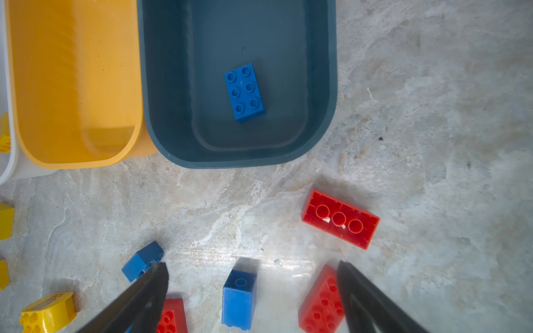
In a horizontally flipped copy of this photo, which side would the long red lego at [336, 216] be on compared with the blue lego at [241, 82], left or right?
left

When the yellow tub at [73, 40] is dragged toward the photo's centre, which side of it trails, right or left?
left

Seen from the camera, does reaching the long red lego at [336, 216] from its right put the hand between the blue lego at [241, 82] and the long red lego at [336, 216]?
no

